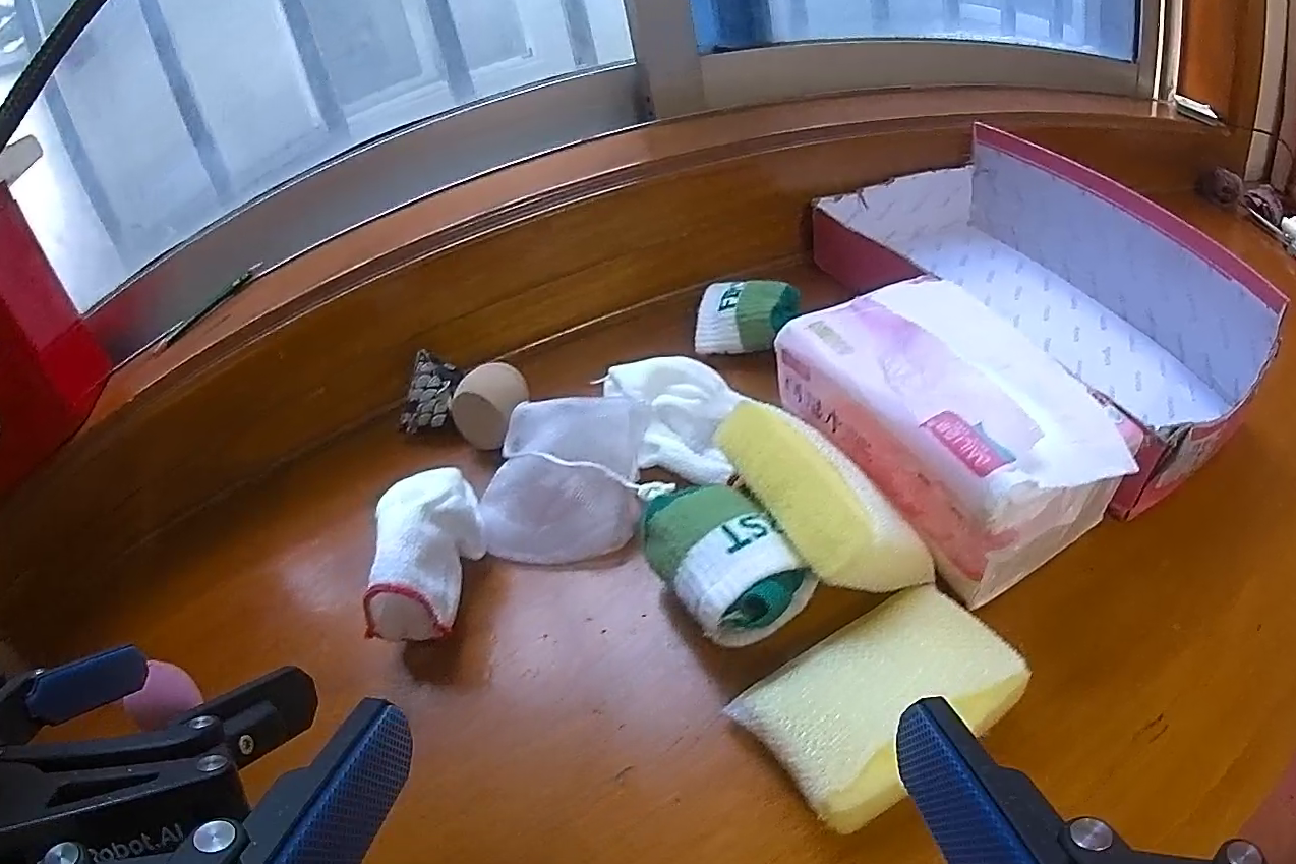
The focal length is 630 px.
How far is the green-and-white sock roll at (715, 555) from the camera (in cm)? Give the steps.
Actual size ≈ 4.5 cm
Endpoints: (669, 592), (768, 514)
Size in pixels = √((768 − 669)² + (592 − 514)²) = 126 px
Distance = focal length × actual size / size in pixels = 630 × 4.5 / 126 = 22.5 cm
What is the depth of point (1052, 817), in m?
0.069
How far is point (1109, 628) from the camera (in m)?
0.202
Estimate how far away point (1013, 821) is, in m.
0.070
